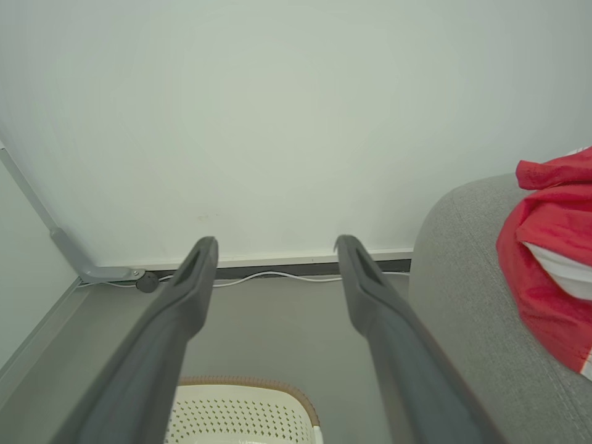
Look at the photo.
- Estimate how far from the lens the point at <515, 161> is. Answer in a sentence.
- In camera coordinates, the point at <515, 161> has a depth of 56.4 centimetres.
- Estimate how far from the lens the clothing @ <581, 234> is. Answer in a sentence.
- In camera coordinates, the clothing @ <581, 234> has a depth of 21.7 centimetres.
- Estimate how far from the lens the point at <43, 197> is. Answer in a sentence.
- In camera coordinates, the point at <43, 197> has a depth of 67.3 centimetres.
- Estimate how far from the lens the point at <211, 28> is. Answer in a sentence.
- In camera coordinates, the point at <211, 28> has a depth of 47.2 centimetres.
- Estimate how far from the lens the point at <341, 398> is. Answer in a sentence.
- In camera coordinates, the point at <341, 398> has a depth of 51.1 centimetres.
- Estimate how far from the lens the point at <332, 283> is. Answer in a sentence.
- In camera coordinates, the point at <332, 283> has a depth of 72.0 centimetres.
